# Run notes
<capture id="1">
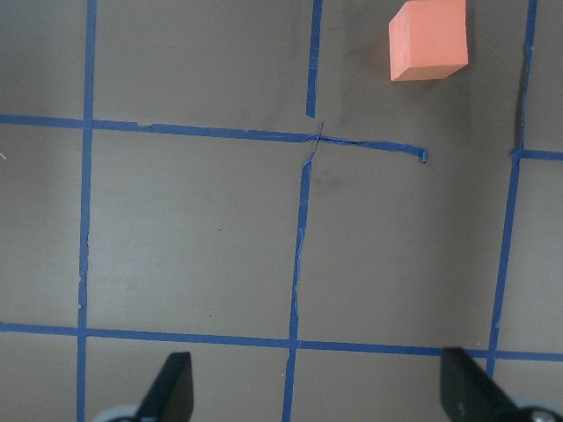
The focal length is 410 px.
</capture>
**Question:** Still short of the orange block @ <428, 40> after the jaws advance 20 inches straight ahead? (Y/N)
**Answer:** N

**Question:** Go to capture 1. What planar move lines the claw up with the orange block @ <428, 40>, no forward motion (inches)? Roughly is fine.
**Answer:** 5 inches right, 8 inches up

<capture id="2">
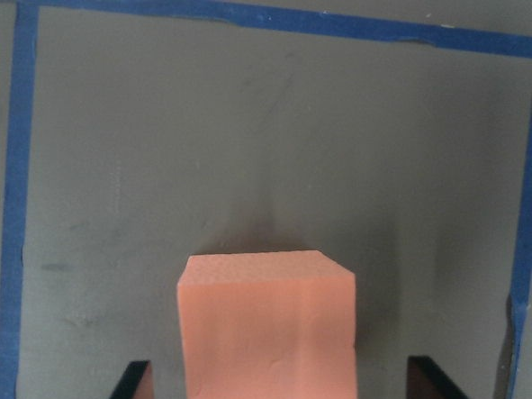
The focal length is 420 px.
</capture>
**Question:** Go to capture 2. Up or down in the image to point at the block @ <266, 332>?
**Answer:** Up

